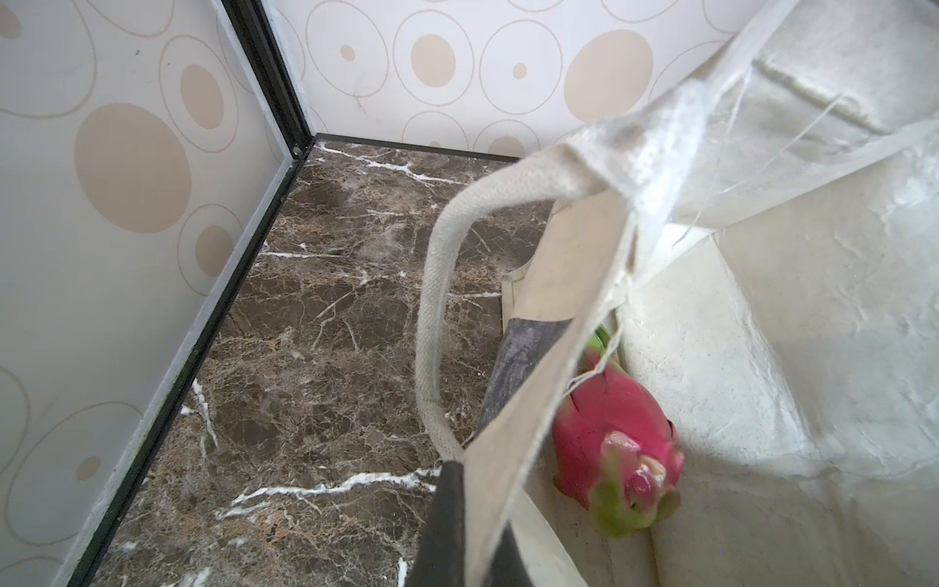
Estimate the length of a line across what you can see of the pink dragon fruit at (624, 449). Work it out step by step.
True size ≈ 8.3 cm
Edges: (574, 499), (662, 413)
Size in the image = √((662 - 574)² + (499 - 413)²) = 123 px
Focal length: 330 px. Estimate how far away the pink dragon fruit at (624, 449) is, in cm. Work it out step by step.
Depth = focal length × true size / size in the image = 330 × 8.3 / 123 = 22.3 cm
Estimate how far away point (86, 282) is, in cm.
27.1
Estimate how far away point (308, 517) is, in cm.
26.3
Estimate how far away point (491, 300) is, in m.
0.368
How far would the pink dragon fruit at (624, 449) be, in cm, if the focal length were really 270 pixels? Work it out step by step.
Depth = focal length × true size / size in the image = 270 × 8.3 / 123 = 18.2 cm
